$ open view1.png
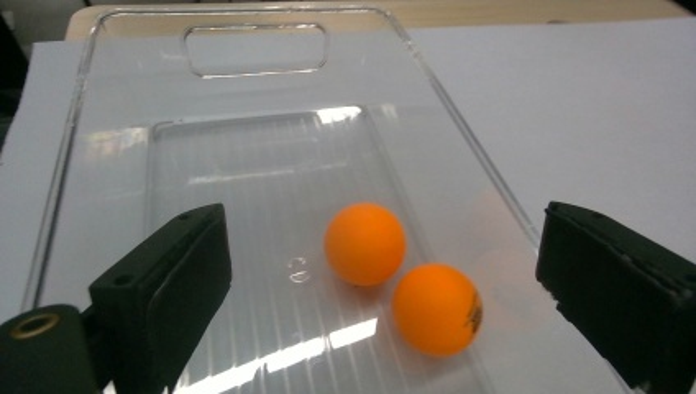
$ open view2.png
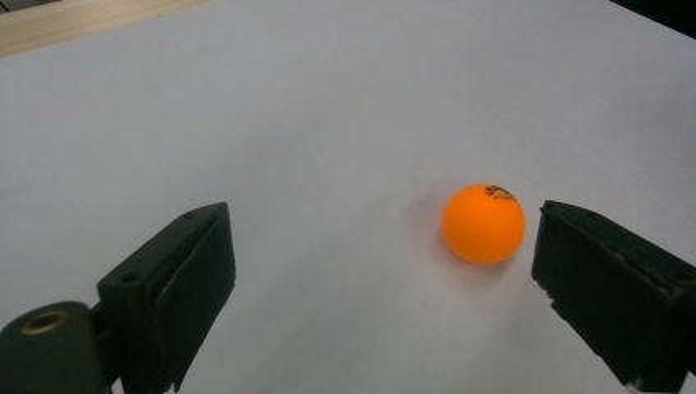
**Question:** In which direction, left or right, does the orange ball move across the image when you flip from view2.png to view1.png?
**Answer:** left

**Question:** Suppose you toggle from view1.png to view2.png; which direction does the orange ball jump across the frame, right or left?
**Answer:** right

